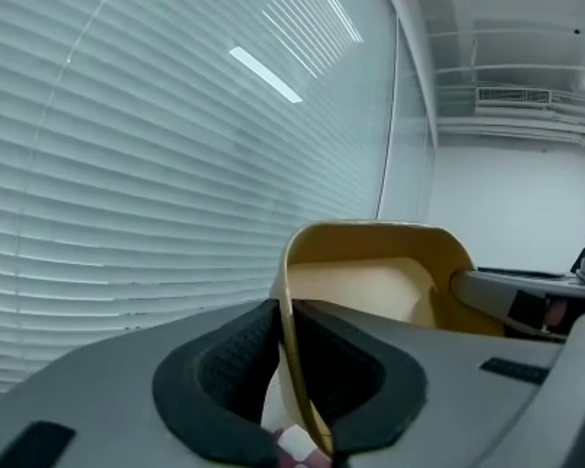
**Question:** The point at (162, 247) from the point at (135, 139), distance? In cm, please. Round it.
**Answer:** 13 centimetres

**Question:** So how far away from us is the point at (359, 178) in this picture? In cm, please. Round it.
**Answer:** 65 centimetres

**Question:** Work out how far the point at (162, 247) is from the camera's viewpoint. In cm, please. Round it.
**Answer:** 25 centimetres

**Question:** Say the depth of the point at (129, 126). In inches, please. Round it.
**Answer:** 7 inches

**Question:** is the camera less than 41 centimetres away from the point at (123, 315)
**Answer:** Yes

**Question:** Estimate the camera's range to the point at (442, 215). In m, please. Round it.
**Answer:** 2.49 metres

